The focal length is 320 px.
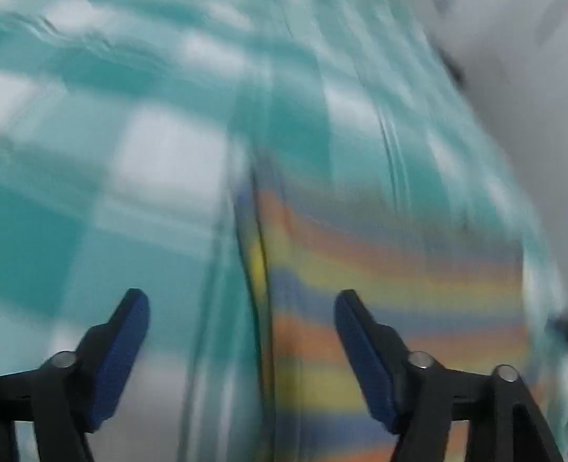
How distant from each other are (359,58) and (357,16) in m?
0.432

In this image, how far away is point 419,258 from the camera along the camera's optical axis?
0.900ft

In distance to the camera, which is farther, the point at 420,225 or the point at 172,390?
the point at 420,225

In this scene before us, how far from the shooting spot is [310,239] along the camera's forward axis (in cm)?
22.4

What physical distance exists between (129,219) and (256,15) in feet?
1.447

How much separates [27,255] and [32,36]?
0.231m

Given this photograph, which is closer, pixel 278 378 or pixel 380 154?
pixel 278 378

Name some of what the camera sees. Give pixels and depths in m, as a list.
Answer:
- small striped garment (391, 298): 0.236 m
- teal checked bed cover (34, 156): 0.149 m

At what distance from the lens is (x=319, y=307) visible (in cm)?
19.9

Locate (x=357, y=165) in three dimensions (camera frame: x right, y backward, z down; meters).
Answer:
(0.070, -0.297, -0.061)

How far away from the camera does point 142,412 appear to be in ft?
0.406

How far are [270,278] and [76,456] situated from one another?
0.502ft

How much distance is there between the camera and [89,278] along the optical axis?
0.140 meters

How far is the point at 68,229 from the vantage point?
14.4 centimetres

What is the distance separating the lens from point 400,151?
1.151ft

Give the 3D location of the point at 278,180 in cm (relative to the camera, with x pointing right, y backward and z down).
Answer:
(-0.4, -23.7, -3.7)

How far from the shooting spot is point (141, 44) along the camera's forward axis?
0.253 meters

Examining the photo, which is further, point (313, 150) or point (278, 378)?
point (313, 150)
